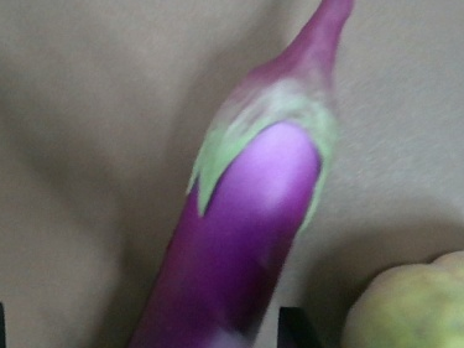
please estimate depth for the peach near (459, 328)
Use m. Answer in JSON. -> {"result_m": 0.152}
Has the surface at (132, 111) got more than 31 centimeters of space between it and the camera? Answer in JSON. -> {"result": false}
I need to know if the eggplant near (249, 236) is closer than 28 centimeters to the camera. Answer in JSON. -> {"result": true}
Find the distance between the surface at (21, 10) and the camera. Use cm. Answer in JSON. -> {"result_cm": 14.2}
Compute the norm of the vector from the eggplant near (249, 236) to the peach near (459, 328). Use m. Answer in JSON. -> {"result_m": 0.070}
